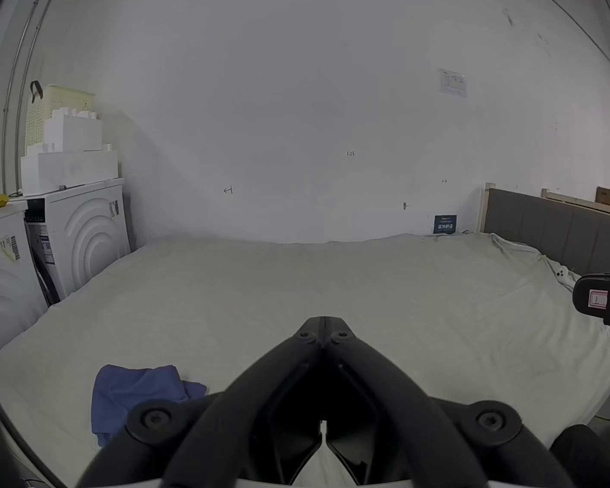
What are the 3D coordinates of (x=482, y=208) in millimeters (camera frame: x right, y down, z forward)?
(1159, -203, 1304)

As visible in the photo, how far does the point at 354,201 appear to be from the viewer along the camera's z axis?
129.5 cm

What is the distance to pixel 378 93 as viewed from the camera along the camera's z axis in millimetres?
1110

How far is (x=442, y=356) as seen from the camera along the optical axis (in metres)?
0.470

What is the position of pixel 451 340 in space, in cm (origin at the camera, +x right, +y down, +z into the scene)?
(35.6, 25.4, 51.0)

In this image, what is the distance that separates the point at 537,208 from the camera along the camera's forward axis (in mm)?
845

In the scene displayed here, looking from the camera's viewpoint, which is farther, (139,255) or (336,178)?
(336,178)

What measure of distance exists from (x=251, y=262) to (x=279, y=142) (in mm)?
626

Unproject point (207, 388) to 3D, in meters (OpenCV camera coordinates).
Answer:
(-0.191, 0.284, 0.403)

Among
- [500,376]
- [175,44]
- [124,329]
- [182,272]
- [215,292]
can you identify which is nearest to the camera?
[500,376]

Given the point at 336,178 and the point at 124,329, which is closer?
the point at 124,329

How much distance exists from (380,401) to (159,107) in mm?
1517

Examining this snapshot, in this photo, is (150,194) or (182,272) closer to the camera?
(182,272)

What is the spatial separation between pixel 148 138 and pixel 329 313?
129.3cm

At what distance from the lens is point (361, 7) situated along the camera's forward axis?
92.0 cm

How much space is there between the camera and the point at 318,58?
3.392 feet

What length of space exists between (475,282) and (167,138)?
159.7cm

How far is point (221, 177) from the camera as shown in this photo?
1210 millimetres

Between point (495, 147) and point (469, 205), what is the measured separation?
47.5cm

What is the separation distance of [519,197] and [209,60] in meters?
1.870

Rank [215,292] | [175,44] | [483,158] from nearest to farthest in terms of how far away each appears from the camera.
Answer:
1. [215,292]
2. [175,44]
3. [483,158]

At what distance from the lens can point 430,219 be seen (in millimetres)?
1362

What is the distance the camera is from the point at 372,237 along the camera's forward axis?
136.8 centimetres
